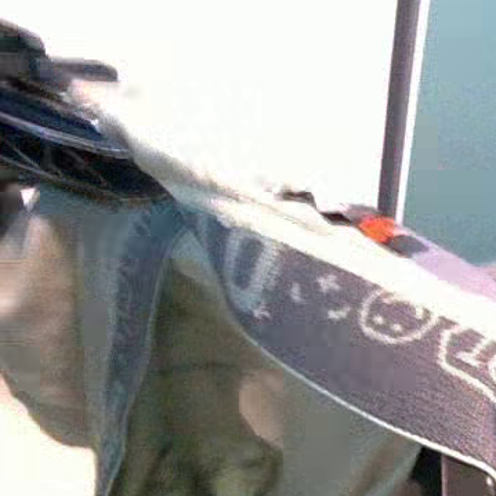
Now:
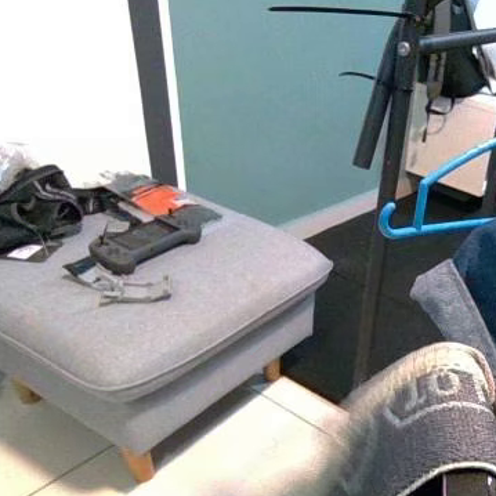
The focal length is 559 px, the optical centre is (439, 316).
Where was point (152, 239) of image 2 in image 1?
hidden
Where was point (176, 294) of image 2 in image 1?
hidden
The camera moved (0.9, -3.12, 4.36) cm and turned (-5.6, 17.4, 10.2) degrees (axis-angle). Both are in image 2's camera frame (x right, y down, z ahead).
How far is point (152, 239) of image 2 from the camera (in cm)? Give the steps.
Same point in image 1: hidden, so can't triangulate
Estimated depth ≈ 96.0 cm
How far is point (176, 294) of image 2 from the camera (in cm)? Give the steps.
Same point in image 1: hidden, so can't triangulate
Estimated depth ≈ 89.9 cm
